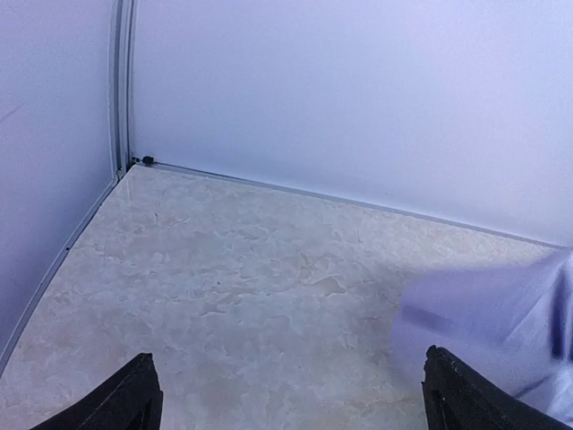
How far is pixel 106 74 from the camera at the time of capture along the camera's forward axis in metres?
0.42

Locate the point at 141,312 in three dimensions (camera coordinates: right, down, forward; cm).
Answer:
(-15.3, 10.1, 29.6)

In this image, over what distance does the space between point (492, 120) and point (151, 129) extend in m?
0.61

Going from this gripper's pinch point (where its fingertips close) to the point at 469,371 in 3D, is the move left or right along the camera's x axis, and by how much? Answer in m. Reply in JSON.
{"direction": "right", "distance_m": 0.050}

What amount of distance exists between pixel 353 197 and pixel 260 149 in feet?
0.63

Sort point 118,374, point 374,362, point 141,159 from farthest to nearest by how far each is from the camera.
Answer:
point 141,159 > point 374,362 > point 118,374

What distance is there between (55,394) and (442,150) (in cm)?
64.2

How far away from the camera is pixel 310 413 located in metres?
0.25

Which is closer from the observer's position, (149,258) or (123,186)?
(149,258)

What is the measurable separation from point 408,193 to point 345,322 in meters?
0.32

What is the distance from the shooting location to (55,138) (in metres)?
0.33

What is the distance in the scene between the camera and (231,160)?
0.54 metres

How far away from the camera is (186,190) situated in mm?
475

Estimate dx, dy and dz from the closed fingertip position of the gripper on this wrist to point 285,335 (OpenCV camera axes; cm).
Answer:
(-0.4, 7.5, 22.2)

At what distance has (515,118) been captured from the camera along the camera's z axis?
0.46 metres

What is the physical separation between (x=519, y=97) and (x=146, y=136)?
677 mm

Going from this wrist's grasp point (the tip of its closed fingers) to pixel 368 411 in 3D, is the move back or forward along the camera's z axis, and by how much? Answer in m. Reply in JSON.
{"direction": "forward", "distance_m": 0.168}

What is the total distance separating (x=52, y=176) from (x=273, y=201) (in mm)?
333

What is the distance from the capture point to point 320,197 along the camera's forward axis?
564mm

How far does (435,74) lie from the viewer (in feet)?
1.42

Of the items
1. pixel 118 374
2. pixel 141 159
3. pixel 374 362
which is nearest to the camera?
pixel 118 374

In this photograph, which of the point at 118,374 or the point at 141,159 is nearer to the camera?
the point at 118,374

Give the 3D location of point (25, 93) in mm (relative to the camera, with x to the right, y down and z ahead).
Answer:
(-287, -133, 244)

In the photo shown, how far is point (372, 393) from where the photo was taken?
10.94 inches

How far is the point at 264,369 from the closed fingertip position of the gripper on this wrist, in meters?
0.21

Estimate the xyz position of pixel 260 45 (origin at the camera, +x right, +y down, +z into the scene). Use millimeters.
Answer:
(-40, -250, 419)

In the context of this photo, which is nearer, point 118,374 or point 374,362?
point 118,374
